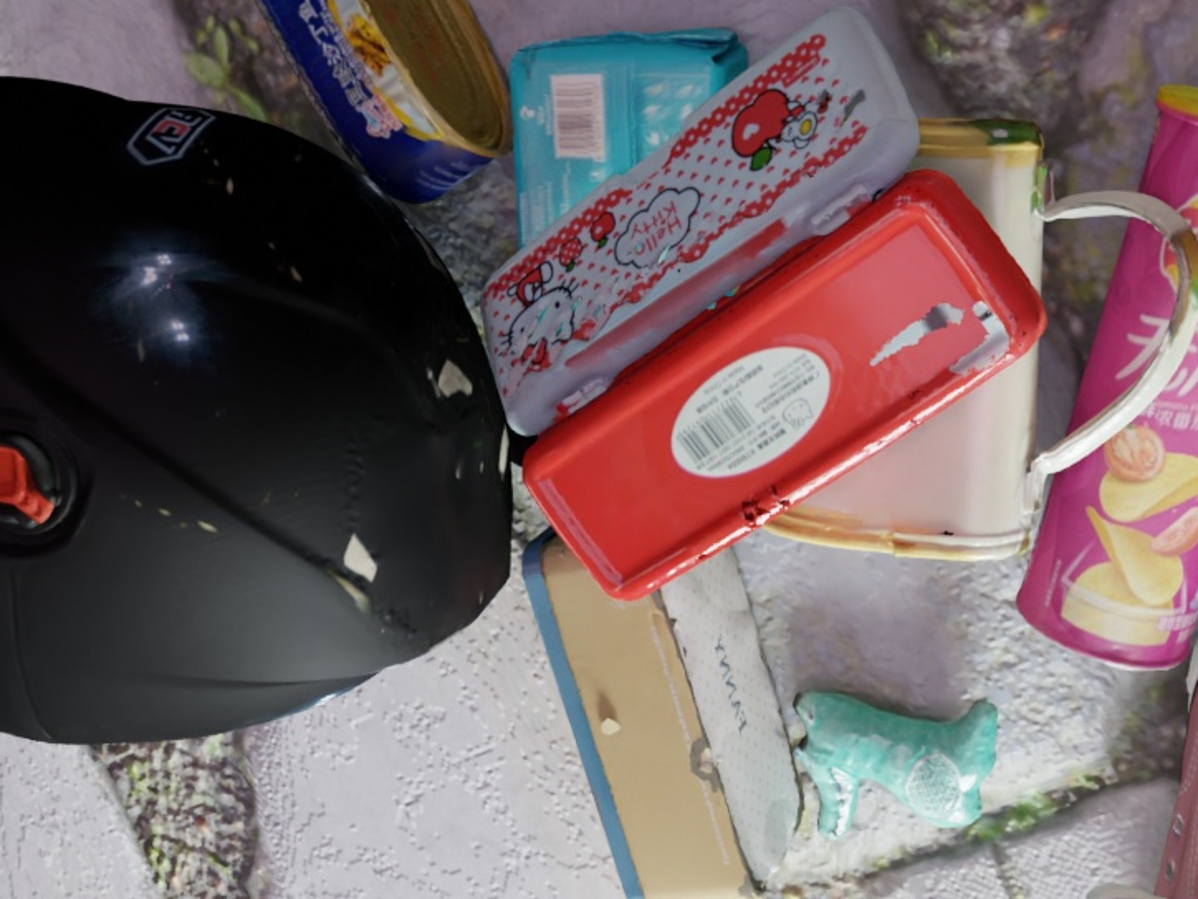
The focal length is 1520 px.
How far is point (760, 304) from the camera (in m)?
0.53
